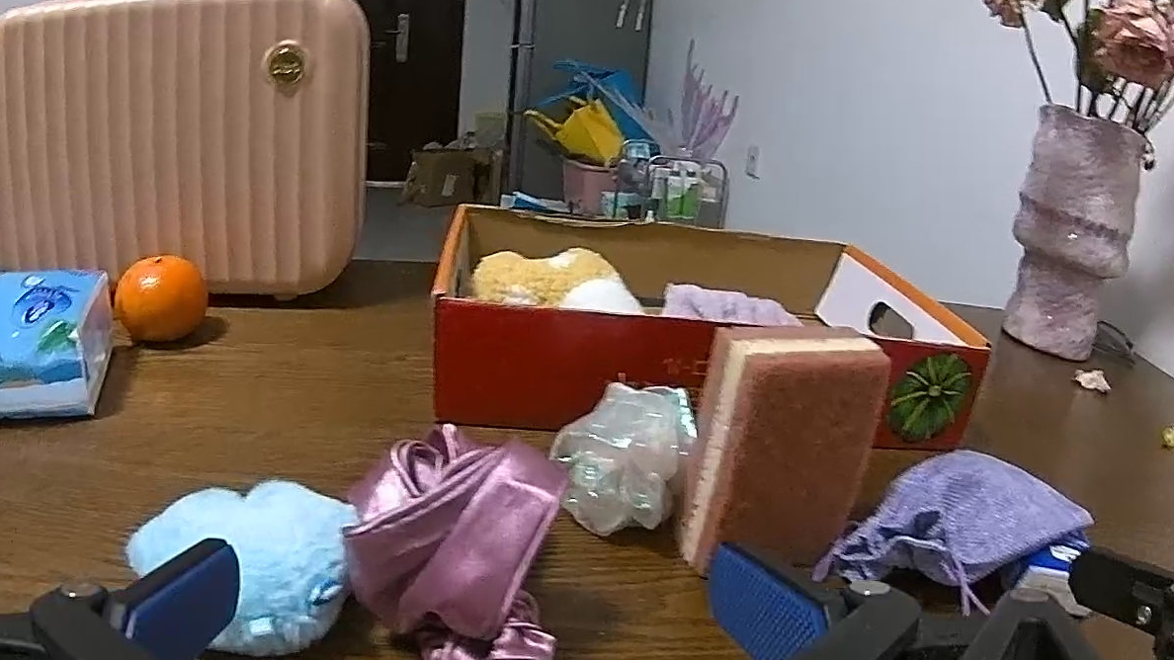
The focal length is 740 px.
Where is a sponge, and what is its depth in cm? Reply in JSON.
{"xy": [790, 404], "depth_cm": 25.4}
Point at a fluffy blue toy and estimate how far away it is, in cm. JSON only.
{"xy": [285, 530], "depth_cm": 24.1}
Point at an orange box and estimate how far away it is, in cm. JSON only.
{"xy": [510, 365], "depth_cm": 37.5}
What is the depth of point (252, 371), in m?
0.438
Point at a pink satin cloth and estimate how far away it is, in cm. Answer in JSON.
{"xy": [456, 516], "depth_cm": 21.9}
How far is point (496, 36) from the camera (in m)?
4.460
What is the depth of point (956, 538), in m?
0.260
